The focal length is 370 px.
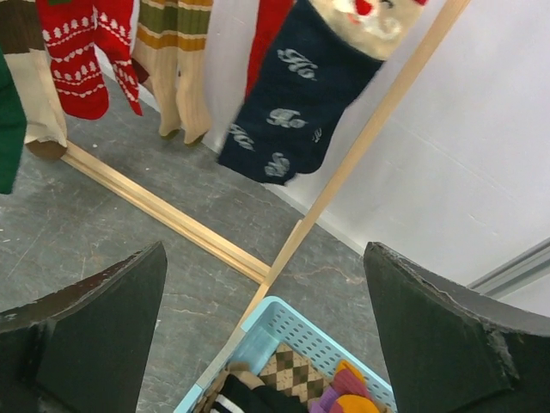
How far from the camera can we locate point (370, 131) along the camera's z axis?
1.033 ft

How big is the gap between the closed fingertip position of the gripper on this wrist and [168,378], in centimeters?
39.0

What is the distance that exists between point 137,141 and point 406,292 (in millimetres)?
647

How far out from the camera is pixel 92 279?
10.4cm

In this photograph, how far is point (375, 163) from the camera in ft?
1.91

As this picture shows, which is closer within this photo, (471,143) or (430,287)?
(430,287)

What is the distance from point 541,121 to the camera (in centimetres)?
44.4

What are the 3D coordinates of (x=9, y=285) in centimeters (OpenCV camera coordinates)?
(-33.8, 10.0, 46.4)

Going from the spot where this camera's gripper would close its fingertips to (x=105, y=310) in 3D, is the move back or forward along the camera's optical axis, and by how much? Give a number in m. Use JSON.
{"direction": "back", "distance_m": 0.056}

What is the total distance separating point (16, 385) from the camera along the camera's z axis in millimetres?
61

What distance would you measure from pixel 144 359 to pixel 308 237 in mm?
550

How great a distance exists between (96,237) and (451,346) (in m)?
0.55

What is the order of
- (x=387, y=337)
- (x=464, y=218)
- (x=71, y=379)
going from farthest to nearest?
(x=464, y=218) > (x=387, y=337) > (x=71, y=379)

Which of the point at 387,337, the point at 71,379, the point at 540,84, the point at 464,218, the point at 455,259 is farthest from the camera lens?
the point at 455,259

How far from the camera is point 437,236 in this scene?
605 mm

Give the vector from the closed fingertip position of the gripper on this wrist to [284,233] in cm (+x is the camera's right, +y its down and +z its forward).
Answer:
(2.1, 3.0, 50.2)

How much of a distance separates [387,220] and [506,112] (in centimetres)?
24.6

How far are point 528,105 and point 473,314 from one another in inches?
18.40

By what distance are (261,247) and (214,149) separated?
22.4cm

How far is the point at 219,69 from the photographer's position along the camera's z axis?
62.5 centimetres

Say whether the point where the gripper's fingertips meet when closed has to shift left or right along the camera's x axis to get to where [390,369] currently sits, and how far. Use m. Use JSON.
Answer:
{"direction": "right", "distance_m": 0.041}

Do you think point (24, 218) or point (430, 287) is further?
point (24, 218)

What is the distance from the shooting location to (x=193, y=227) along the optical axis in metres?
0.55

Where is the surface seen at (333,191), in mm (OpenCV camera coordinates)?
(60, -15, 379)

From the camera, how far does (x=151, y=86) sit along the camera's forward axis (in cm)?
54.4

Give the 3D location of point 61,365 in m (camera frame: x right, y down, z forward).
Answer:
(-0.043, 0.032, 0.073)

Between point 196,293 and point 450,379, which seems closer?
point 450,379
